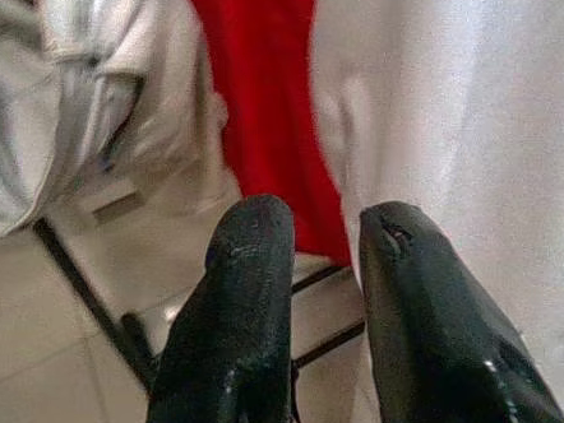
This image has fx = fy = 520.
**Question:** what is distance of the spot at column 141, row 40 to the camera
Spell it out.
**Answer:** forty-one centimetres

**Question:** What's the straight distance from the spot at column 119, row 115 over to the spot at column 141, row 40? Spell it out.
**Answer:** seven centimetres

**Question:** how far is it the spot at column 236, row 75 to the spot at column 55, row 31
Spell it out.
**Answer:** twenty-five centimetres

